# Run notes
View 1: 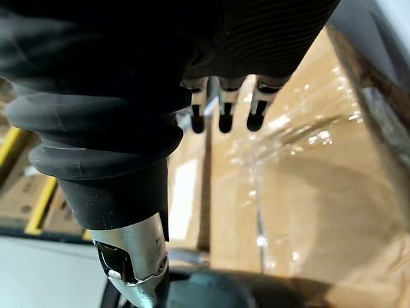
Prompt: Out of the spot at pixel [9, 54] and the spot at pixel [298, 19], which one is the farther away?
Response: spot at pixel [298, 19]

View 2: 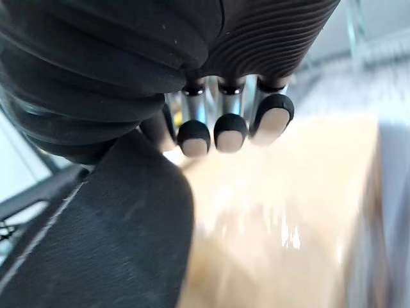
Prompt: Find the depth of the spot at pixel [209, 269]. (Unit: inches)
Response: 6.4

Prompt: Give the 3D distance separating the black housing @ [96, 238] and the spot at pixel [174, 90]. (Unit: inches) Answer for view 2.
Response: 2.2

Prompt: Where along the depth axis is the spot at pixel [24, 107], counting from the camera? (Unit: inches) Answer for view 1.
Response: 1.9

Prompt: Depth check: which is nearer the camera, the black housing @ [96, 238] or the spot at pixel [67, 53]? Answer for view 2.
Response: spot at pixel [67, 53]

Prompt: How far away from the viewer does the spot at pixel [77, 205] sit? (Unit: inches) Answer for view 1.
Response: 2.7

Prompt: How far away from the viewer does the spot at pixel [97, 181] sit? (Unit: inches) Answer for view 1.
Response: 2.5

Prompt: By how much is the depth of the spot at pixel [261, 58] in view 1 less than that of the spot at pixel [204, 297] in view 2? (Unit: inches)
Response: 2.6

